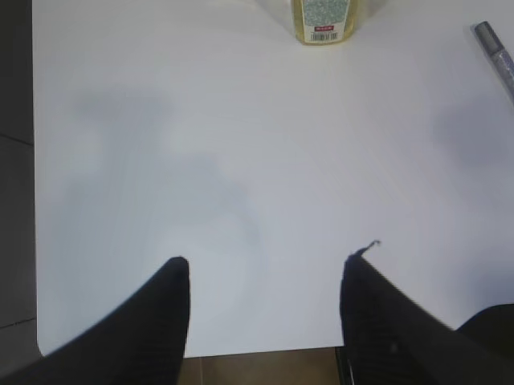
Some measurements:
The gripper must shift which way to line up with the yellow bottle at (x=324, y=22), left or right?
The yellow bottle at (x=324, y=22)? right.

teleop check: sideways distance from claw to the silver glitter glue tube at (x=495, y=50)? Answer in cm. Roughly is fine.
Best guess: 22 cm right.

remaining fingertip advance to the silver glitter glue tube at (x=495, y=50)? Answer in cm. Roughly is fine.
30 cm or so.

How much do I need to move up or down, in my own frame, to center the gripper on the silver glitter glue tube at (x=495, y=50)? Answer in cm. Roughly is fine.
Roughly 5 cm up.

